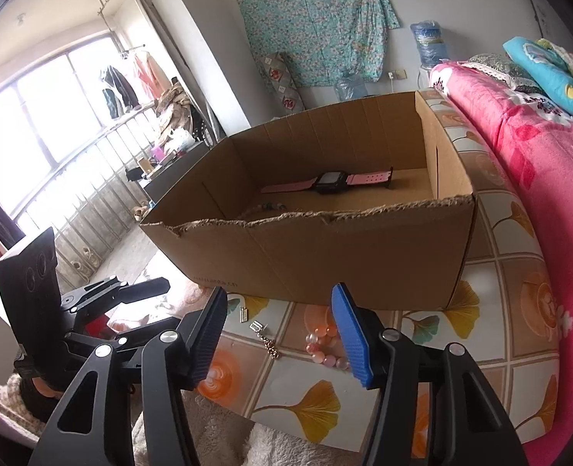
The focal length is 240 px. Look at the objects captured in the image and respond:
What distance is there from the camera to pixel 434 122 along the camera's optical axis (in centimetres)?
15.4

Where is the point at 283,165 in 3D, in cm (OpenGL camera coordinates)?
(-0.4, 10.7, -36.8)

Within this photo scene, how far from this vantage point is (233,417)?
0.19m

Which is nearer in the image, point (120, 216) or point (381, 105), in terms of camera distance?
point (381, 105)

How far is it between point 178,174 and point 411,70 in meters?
2.04

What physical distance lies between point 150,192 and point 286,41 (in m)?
1.70

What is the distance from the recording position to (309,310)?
0.680 ft

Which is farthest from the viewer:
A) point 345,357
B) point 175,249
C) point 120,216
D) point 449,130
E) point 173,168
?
point 120,216

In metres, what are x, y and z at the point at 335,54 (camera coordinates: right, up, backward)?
(0.432, 1.515, -1.568)

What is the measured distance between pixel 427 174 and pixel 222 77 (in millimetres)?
1798

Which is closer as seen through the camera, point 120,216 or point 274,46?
point 274,46

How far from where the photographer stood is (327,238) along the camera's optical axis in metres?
0.13

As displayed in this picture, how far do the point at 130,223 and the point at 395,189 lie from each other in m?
2.65

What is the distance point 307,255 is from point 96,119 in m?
2.86

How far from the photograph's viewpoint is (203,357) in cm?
7.4

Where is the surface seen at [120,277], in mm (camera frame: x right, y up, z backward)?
(-1258, -341, -1466)

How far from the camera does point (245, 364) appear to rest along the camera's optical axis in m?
0.19

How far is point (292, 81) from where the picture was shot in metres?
1.77

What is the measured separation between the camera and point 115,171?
1997 millimetres

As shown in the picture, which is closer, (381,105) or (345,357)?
(345,357)

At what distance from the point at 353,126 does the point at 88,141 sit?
2.65 meters

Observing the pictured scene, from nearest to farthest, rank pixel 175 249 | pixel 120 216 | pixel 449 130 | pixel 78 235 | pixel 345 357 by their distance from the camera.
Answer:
1. pixel 345 357
2. pixel 175 249
3. pixel 449 130
4. pixel 78 235
5. pixel 120 216

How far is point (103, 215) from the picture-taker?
191.0 centimetres
